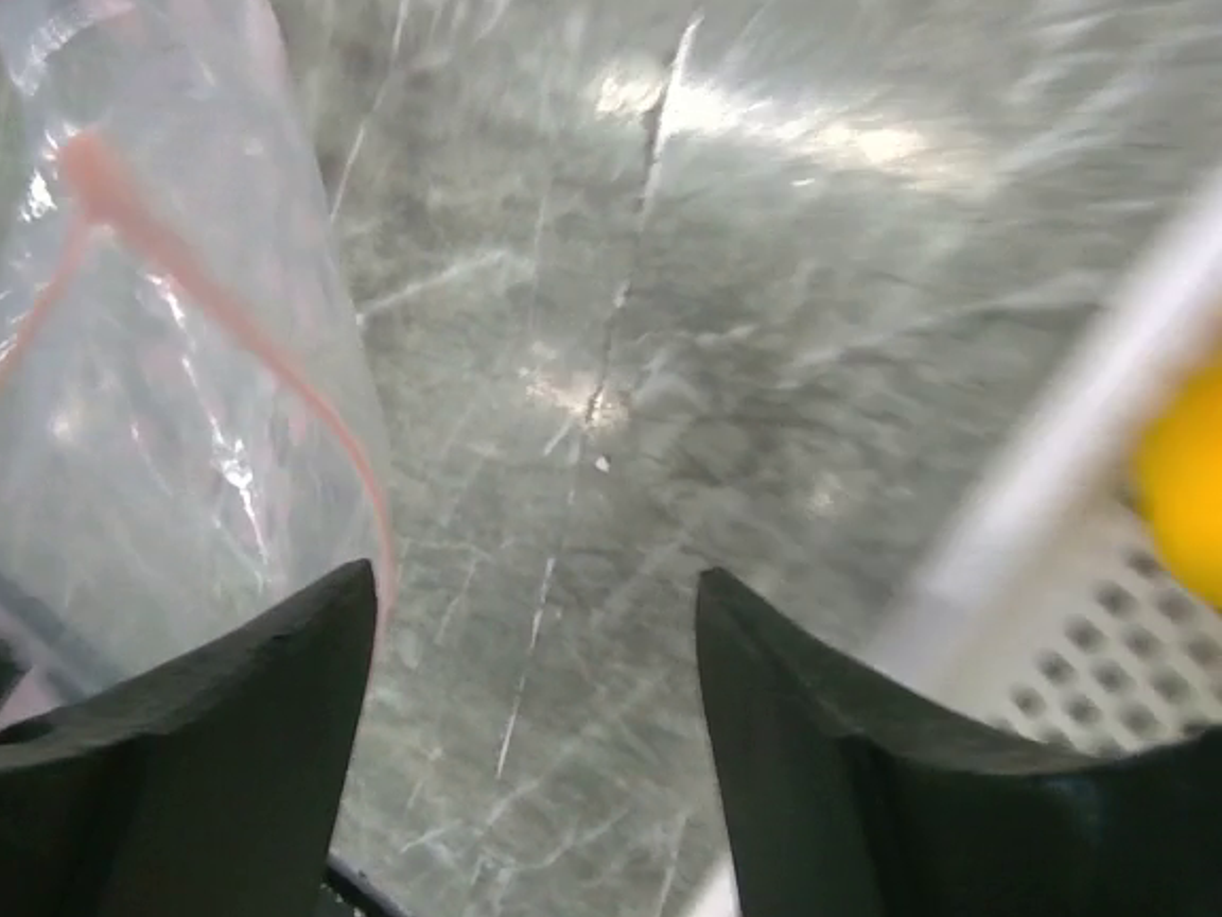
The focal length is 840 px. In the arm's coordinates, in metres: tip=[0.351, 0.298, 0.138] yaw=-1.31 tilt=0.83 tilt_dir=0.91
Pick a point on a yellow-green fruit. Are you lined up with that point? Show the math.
Yellow-green fruit: at (1176, 465)
Spot straight below the gripper: (777, 460)
Gap right in the image: about 0.094 m
Gap up in the image: about 0.019 m
Image right, in the arm's axes = (cos(yaw), sin(yaw)) = (cos(-1.31), sin(-1.31)) = (0.258, -0.966)
Image up, in the arm's axes = (-sin(yaw), cos(yaw)) = (0.966, 0.258)
Move = gap right * image right + gap up * image up = 0.094 * (0.258, -0.966) + 0.019 * (0.966, 0.258) = (0.043, -0.086) m
New position = tip + move = (0.351, 0.298) + (0.043, -0.086) = (0.394, 0.212) m
Distance to move = sqrt(0.043^2 + (-0.086)^2) = 0.096 m
Lined up (within 0.02 m)? 0.096 >= 0.02, so no
